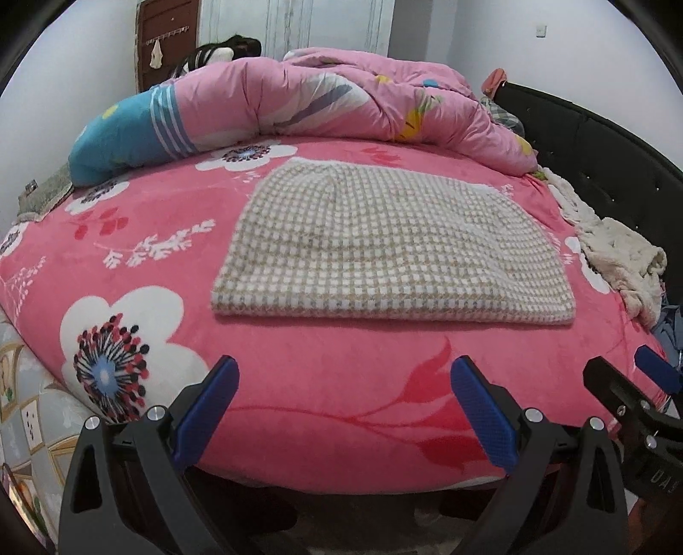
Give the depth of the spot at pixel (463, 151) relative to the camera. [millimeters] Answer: About 699 mm
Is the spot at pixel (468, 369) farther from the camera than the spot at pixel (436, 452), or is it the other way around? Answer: The spot at pixel (436, 452)
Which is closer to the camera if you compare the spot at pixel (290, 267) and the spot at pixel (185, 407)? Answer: The spot at pixel (185, 407)
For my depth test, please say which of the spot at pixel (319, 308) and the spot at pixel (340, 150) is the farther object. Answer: The spot at pixel (340, 150)
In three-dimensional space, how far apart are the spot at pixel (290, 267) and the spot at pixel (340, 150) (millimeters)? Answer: About 466 mm
